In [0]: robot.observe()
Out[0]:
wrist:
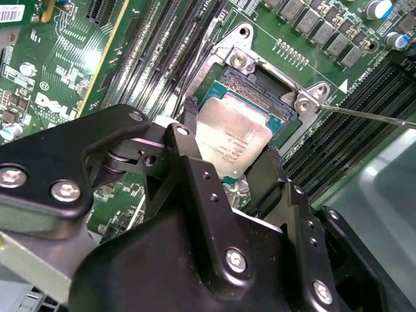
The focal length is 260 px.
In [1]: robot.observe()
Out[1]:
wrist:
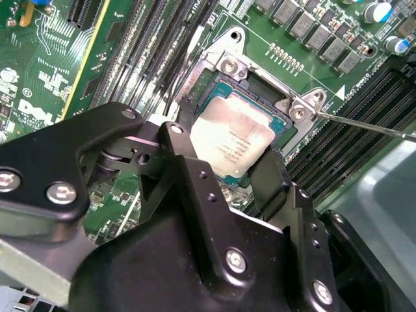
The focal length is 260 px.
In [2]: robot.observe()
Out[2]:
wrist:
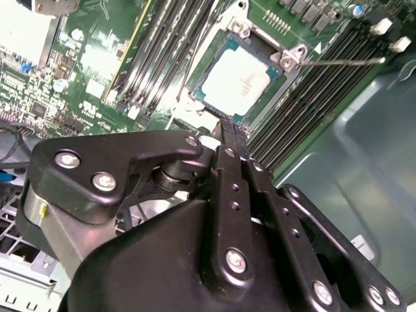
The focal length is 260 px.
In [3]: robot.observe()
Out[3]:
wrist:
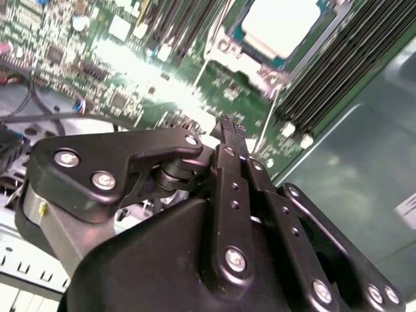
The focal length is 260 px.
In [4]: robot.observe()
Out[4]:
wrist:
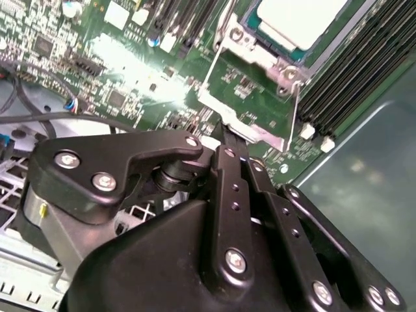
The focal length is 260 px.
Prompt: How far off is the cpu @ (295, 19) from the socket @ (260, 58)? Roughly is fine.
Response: A string stretched from the socket @ (260, 58) to the cpu @ (295, 19) would measure 3 centimetres.

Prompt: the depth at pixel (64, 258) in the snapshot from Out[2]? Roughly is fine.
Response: Pixel (64, 258) in the snapshot from Out[2] sits 7 centimetres from the camera.

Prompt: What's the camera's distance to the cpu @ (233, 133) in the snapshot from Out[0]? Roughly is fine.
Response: The cpu @ (233, 133) in the snapshot from Out[0] is at a depth of 14 centimetres.

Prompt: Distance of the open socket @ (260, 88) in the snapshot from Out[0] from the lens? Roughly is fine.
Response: The open socket @ (260, 88) in the snapshot from Out[0] lies at roughly 15 centimetres from the camera.

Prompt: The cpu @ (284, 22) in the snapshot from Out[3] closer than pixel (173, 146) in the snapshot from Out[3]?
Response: no

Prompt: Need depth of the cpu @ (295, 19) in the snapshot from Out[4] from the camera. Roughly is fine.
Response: The cpu @ (295, 19) in the snapshot from Out[4] is at a depth of 16 centimetres.

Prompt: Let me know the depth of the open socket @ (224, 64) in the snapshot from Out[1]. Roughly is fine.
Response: The estimated depth of the open socket @ (224, 64) in the snapshot from Out[1] from the camera is 13 centimetres.

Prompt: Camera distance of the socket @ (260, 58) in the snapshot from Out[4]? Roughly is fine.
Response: The distance between the camera and the socket @ (260, 58) in the snapshot from Out[4] comes out to 17 centimetres.

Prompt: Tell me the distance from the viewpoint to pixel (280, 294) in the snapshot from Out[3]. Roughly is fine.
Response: As far as I can tell, pixel (280, 294) in the snapshot from Out[3] is 7 centimetres from the camera.

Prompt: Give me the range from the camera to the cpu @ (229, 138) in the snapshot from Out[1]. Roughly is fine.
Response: The depth of the cpu @ (229, 138) in the snapshot from Out[1] is 15 centimetres.

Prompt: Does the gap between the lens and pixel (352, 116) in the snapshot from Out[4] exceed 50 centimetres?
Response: no

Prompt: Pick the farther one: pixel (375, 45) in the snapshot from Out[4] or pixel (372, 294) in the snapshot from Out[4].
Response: Of the two, pixel (375, 45) in the snapshot from Out[4] and pixel (372, 294) in the snapshot from Out[4], the farther is pixel (375, 45) in the snapshot from Out[4].

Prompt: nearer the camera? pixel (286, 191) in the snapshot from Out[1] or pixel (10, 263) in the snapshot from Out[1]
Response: Of pixel (286, 191) in the snapshot from Out[1] and pixel (10, 263) in the snapshot from Out[1], the lower depth value goes to pixel (10, 263) in the snapshot from Out[1].

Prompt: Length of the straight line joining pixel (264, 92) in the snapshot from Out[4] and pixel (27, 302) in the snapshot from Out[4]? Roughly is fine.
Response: A string stretched from pixel (264, 92) in the snapshot from Out[4] to pixel (27, 302) in the snapshot from Out[4] would measure 23 centimetres.

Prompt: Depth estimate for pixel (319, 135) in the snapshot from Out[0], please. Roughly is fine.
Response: The image puts pixel (319, 135) in the snapshot from Out[0] at a depth of 16 centimetres.

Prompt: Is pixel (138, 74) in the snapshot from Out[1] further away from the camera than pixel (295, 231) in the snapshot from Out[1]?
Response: yes

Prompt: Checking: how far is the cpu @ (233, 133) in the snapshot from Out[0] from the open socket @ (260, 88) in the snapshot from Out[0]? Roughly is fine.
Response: The real-world distance between the cpu @ (233, 133) in the snapshot from Out[0] and the open socket @ (260, 88) in the snapshot from Out[0] is approximately 3 centimetres.

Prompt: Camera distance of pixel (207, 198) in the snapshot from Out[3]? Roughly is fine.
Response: Pixel (207, 198) in the snapshot from Out[3] has a depth from the camera of 10 centimetres.

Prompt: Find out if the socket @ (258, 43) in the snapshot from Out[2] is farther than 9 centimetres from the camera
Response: yes

